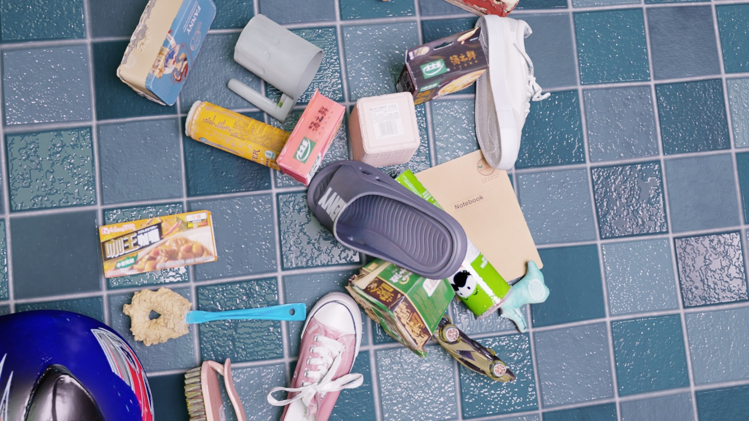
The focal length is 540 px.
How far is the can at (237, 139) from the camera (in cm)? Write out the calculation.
Edges: (187, 116), (281, 150)
True span across the line of sight ≈ 14.5 cm
Span in pixels = √((281 - 187)² + (150 - 116)²) = 100 px
Depth = focal length × true span / span in pixels = 540 × 14.5 / 100 = 78.3 cm
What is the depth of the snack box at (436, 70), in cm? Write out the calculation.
Edges: (396, 86), (486, 56)
True span across the line of sight ≈ 13.7 cm
Span in pixels = √((486 - 396)² + (86 - 56)²) = 95 px
Depth = focal length × true span / span in pixels = 540 × 13.7 / 95 = 77.9 cm
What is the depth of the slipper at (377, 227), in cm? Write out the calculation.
Edges: (314, 176), (458, 269)
True span across the line of sight ≈ 22.7 cm
Span in pixels = √((458 - 314)² + (269 - 176)²) = 171 px
Depth = focal length × true span / span in pixels = 540 × 22.7 / 171 = 71.7 cm
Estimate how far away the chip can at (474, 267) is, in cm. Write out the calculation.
Edges: (395, 177), (503, 303)
True span across the line of sight ≈ 24.1 cm
Span in pixels = √((503 - 395)² + (303 - 177)²) = 166 px
Depth = focal length × true span / span in pixels = 540 × 24.1 / 166 = 78.4 cm
